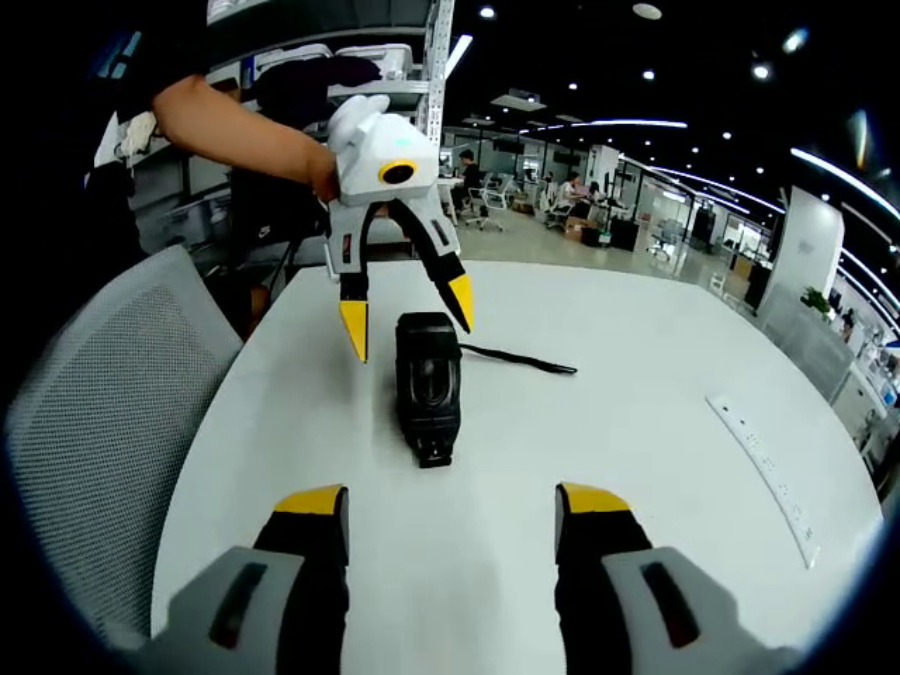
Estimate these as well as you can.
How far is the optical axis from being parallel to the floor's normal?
Around 57 deg
